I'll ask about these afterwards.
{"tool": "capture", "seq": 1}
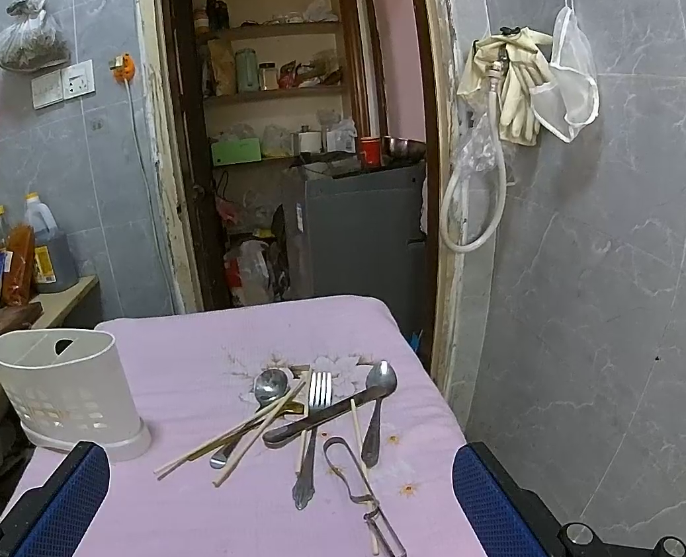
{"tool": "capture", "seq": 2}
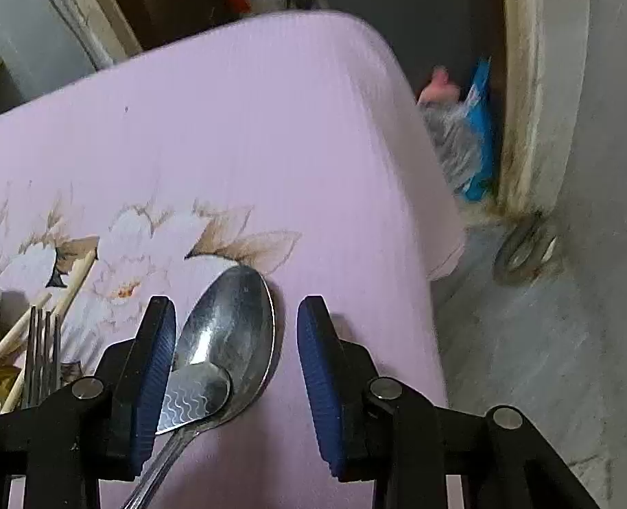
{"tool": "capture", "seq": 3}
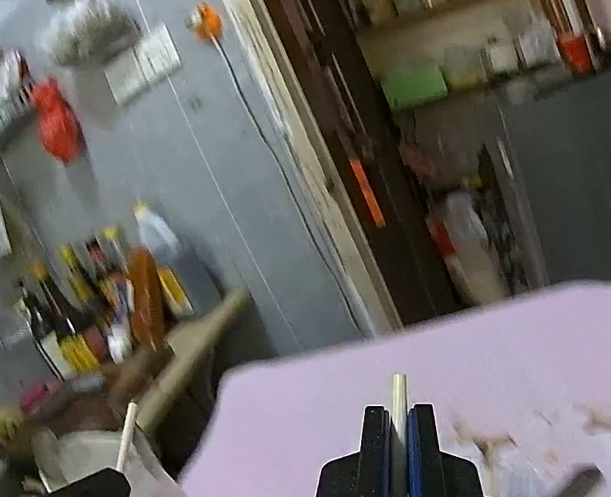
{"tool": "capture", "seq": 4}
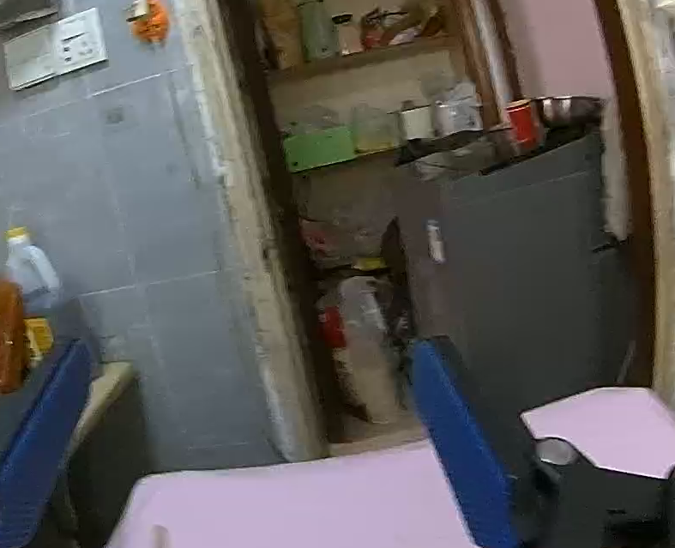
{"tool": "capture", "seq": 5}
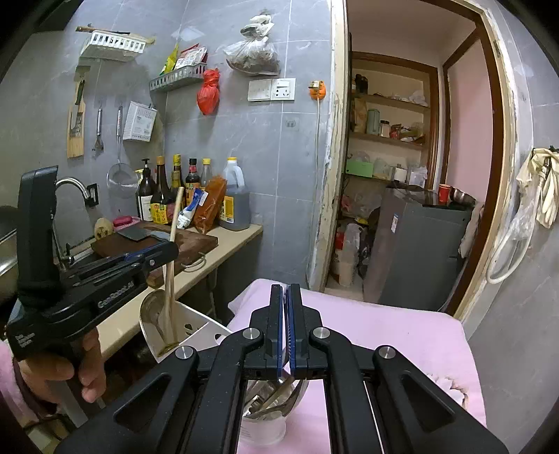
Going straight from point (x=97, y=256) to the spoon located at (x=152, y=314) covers 51.7cm.
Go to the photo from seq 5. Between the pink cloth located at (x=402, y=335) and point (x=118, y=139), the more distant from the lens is point (x=118, y=139).
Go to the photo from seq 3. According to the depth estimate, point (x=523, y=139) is 100.2cm from the camera.
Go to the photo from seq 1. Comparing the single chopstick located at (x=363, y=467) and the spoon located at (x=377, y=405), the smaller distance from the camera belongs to the single chopstick.
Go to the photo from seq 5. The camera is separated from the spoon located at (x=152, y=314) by 19.3cm.
